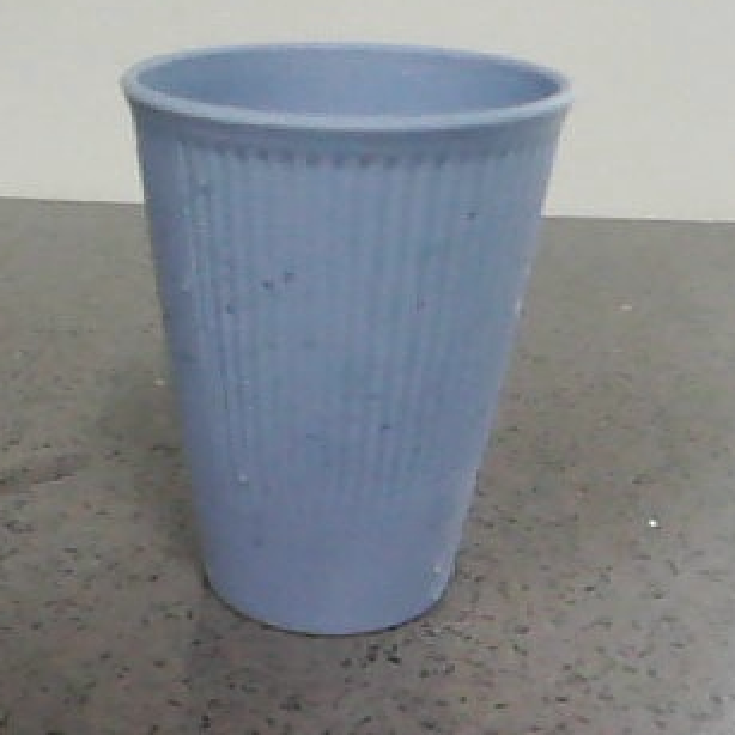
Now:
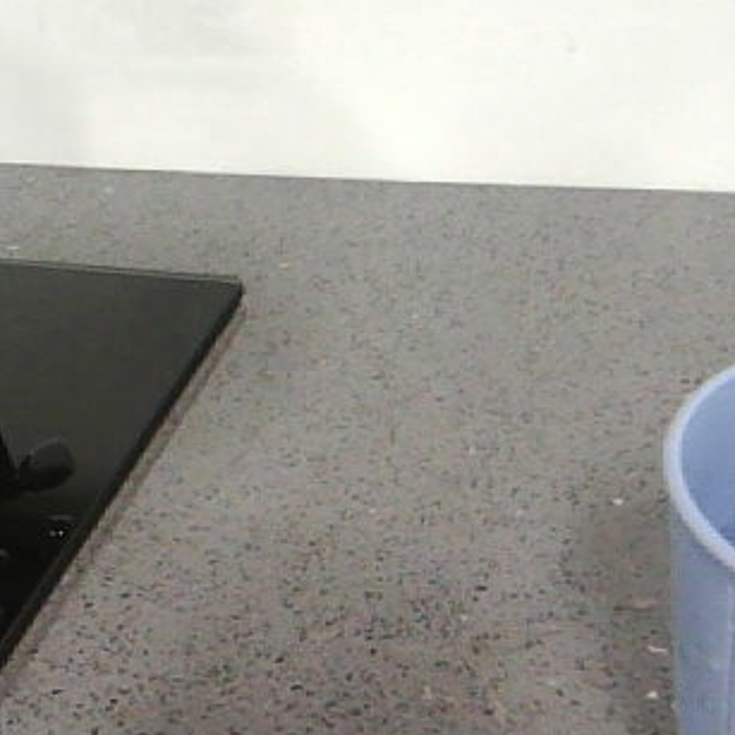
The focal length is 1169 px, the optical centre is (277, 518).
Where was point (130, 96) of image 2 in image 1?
out of view
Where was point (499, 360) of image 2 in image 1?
[52, 301]
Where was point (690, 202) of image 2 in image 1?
hidden
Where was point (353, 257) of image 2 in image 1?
out of view
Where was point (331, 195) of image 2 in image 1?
out of view
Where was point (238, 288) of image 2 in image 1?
out of view
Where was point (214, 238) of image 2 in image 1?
out of view
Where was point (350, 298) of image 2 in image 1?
out of view
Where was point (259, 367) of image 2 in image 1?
out of view
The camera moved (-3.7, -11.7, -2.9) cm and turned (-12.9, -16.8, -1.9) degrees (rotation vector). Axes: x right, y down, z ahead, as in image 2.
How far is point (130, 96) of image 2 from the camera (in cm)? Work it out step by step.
Match in image 1: out of view, so can't triangulate
Depth by eye ≈ 56.3 cm
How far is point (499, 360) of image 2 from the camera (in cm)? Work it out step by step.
Match in image 1: (52, 301)
Lens distortion: small
Corrected for the turn = (52, 301) rotated by (12.9, 16.8, 1.9) degrees = (408, 13)
Shift in y = 13 - 360 = -347 px
Pixels from centre = 13 - 518 = -505 px
Depth = (focal length × move down - pixels from centre × move ahead) / shift = (1169 × (-11.7) - (-505) × (-2.9)) / (-347) = (-13677.3 - 1464.5) / (-347) = -15141.8 / (-347) = 43.6 cm
